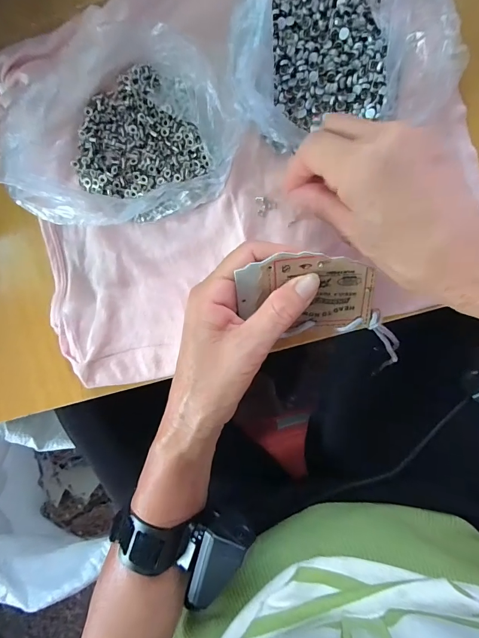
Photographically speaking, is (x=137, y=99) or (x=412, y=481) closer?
(x=137, y=99)

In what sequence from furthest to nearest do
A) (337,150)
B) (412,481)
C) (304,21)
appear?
(412,481) → (304,21) → (337,150)

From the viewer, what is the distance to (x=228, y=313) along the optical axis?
0.21 metres

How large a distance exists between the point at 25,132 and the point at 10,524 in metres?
0.63

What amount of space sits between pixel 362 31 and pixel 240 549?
36.2 centimetres

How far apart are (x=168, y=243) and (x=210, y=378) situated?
0.12 m

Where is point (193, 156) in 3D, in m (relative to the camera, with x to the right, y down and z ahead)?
(-0.034, -0.120, 0.256)

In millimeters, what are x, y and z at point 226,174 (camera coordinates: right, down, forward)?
(-9, -101, 244)

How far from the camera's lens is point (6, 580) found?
482 millimetres

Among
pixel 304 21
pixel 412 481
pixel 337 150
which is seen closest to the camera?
pixel 337 150

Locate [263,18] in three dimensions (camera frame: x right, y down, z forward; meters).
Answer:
(0.014, -0.173, 0.200)

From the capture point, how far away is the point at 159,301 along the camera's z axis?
0.27m

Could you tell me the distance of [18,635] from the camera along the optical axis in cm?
81.1

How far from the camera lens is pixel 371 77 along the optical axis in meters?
0.24

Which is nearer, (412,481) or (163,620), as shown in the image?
(163,620)

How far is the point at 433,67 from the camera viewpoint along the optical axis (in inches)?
8.56

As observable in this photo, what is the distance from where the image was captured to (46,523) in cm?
64.7

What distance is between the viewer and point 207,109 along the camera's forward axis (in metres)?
0.23

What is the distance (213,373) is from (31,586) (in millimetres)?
543

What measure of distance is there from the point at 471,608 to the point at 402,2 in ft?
1.30

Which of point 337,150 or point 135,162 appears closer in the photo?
point 337,150

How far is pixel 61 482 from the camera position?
2.065ft

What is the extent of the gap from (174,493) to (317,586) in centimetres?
13.8
